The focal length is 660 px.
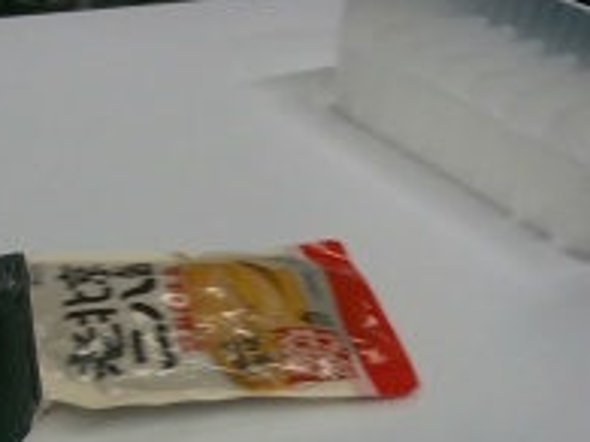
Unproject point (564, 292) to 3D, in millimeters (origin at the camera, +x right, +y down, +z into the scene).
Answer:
(136, 36, 331)

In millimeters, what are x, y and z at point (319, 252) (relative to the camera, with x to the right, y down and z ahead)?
(11, 15, 302)

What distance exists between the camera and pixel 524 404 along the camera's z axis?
26.1cm

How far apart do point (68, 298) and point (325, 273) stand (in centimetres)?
10.8

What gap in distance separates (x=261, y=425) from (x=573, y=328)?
0.17m

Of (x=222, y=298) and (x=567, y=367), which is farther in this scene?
(x=567, y=367)

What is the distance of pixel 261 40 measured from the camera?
0.55 meters

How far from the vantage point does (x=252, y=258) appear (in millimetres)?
286

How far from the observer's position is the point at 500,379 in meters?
0.27

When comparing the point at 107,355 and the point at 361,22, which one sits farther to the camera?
the point at 361,22

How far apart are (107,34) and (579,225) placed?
358 mm

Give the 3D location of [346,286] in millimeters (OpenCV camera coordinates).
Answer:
(22, 29, 285)

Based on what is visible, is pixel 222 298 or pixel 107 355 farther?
pixel 222 298

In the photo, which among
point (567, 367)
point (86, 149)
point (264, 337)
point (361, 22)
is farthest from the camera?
point (361, 22)

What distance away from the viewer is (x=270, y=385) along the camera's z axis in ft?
0.76

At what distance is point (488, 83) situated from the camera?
38.2cm

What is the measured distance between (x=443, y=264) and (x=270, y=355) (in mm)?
128

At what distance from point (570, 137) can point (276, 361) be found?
0.770 ft

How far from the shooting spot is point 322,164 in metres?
0.39

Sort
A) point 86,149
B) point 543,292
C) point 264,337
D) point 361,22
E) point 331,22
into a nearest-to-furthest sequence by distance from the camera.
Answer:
point 264,337 < point 543,292 < point 86,149 < point 361,22 < point 331,22

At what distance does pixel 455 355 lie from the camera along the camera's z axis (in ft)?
0.91

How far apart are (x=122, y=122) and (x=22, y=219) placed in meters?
0.11

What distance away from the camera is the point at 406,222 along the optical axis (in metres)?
0.36
